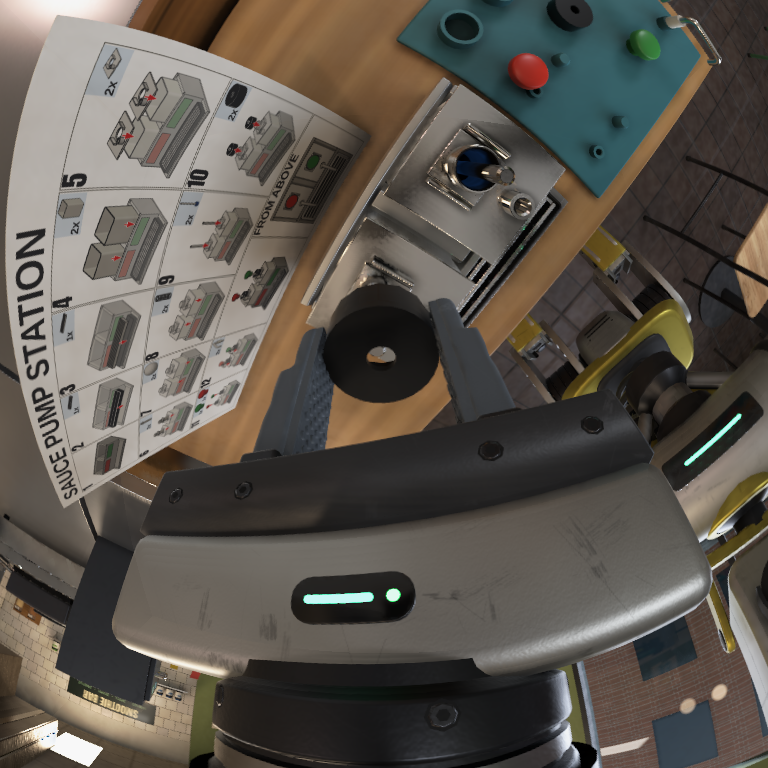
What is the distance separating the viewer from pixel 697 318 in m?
1.282

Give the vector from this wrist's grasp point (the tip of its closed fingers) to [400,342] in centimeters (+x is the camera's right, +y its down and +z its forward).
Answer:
(0.8, 0.7, -2.1)

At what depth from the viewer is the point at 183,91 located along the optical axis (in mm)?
117

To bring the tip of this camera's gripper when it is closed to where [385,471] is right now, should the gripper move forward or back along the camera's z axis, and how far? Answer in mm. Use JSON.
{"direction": "back", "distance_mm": 89}

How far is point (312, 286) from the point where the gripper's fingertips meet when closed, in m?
0.179

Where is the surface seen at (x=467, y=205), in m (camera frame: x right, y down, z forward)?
(0.056, -0.121, 0.206)

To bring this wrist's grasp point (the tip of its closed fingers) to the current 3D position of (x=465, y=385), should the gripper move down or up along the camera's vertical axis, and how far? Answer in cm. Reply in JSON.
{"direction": "down", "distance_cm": 2.3}

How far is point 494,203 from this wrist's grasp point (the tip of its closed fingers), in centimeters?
14.6

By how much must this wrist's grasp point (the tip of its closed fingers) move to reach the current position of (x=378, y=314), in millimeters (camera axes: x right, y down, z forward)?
(0, -2, -29)

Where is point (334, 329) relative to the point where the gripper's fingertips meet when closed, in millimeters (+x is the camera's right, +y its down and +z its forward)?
(-17, 3, -25)

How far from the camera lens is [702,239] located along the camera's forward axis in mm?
1019

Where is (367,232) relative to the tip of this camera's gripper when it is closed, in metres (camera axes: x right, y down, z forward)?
(-0.010, -0.084, 0.075)

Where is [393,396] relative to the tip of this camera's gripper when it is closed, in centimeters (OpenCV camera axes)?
(0.6, 2.8, -0.5)

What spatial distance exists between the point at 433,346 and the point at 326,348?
4.1 cm

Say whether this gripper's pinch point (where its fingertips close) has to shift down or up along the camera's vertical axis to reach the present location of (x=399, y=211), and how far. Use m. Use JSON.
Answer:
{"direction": "up", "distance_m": 0.122}

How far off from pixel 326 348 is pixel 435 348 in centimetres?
4.2

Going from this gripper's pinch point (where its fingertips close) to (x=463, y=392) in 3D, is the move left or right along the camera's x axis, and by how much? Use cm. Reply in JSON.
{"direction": "right", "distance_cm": 2.3}

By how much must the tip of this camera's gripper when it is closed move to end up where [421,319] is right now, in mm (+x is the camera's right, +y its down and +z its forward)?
(15, -1, -27)

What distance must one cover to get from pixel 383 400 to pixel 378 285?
49 mm

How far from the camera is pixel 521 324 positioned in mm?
631
